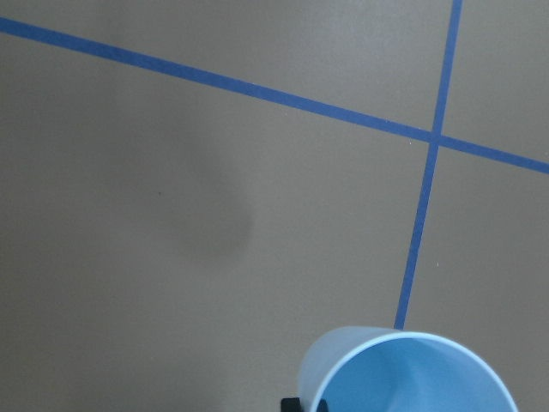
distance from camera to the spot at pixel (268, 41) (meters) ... 0.316
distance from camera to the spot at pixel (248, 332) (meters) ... 0.324
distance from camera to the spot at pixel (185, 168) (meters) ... 0.304
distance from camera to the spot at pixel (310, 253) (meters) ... 0.335
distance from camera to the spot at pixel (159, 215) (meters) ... 0.301
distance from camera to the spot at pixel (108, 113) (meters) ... 0.288
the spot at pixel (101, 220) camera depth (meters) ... 0.291
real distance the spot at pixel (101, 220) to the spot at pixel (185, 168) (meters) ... 0.071
